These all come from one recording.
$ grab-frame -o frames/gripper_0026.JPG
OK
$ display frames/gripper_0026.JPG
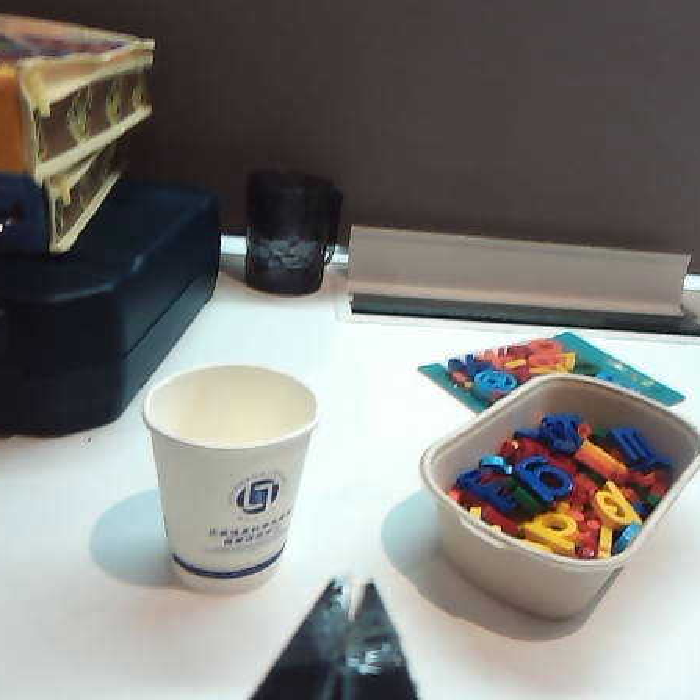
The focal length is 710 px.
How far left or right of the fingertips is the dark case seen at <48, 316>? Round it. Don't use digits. Left nineteen centimetres
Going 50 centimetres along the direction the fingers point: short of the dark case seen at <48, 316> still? Nope
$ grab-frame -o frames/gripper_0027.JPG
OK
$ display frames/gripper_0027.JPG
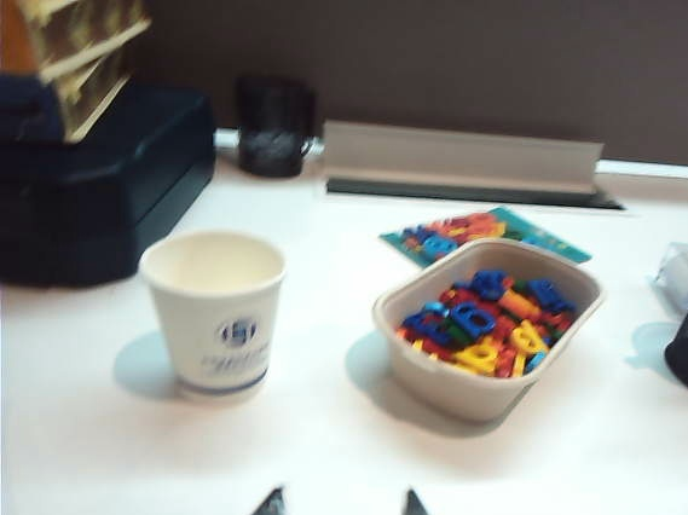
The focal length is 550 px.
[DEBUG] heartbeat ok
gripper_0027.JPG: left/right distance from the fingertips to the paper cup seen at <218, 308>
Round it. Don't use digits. Left eight centimetres
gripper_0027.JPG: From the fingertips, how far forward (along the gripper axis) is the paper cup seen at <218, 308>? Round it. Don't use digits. Seventeen centimetres
